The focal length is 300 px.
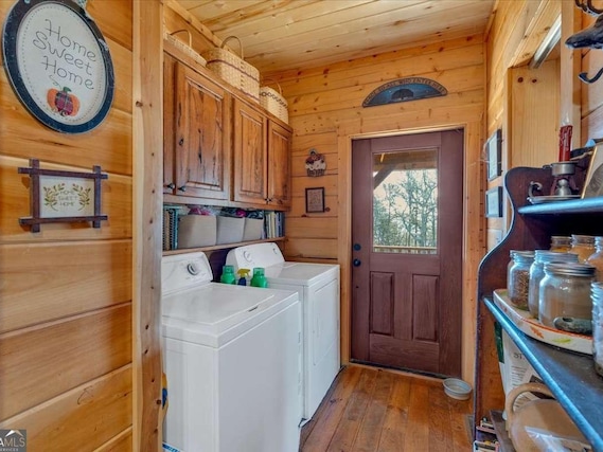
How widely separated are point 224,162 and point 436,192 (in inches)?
67.2

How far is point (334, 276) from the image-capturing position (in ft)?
8.07

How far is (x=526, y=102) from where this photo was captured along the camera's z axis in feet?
5.17

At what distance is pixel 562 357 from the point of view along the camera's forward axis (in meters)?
0.53

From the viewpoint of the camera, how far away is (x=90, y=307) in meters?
0.83

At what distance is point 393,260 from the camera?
259 centimetres

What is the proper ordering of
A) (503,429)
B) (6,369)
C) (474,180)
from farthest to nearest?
(474,180) > (503,429) > (6,369)

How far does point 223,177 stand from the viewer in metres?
1.89

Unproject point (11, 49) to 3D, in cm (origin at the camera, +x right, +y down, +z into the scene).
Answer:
(-64, -39, 65)

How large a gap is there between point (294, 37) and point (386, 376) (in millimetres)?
2829

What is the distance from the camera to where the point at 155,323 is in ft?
3.31

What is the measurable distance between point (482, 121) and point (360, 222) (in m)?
1.20

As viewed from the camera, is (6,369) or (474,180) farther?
(474,180)

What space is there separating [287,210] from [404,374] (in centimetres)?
174

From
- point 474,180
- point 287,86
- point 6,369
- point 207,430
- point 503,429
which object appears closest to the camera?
point 6,369

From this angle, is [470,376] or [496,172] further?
[470,376]

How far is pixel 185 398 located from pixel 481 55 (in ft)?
9.39

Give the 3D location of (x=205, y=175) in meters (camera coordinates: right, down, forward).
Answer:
(-0.56, -0.30, 1.74)

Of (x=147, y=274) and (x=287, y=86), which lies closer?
(x=147, y=274)

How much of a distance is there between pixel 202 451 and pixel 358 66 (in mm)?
2820

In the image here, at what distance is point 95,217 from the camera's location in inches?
32.3

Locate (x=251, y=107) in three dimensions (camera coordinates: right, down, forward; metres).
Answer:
(-0.36, -0.86, 2.17)

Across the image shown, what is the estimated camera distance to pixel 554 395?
44cm
